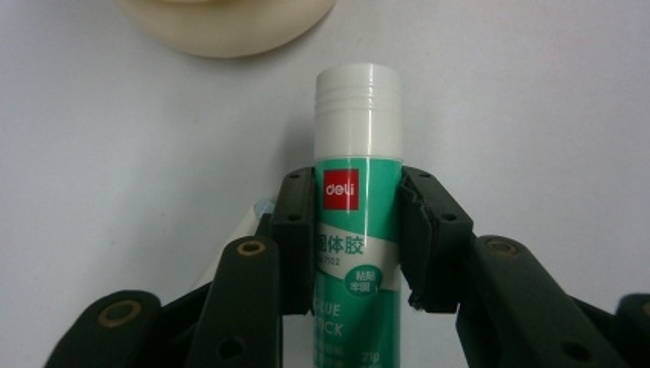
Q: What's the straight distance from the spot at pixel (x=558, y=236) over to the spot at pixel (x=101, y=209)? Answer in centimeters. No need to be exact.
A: Roughly 18cm in a straight line.
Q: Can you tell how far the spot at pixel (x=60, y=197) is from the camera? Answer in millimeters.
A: Approximately 137mm.
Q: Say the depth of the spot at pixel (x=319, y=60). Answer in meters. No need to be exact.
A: I'd say 0.14m.
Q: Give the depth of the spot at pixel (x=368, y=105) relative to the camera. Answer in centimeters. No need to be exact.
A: Estimated at 8cm.
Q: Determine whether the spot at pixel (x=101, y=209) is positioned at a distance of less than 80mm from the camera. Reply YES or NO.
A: NO
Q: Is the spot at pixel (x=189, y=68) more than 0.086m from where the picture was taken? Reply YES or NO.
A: YES
